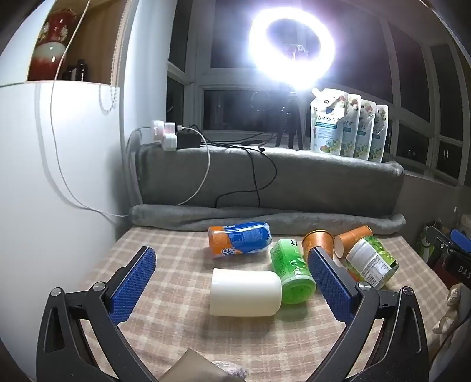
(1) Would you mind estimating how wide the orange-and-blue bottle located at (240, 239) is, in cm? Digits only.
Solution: 6.1
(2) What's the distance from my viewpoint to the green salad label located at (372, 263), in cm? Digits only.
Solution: 23.2
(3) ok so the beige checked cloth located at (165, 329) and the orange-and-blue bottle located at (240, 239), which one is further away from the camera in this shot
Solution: orange-and-blue bottle
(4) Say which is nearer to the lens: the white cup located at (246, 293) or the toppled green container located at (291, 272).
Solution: white cup
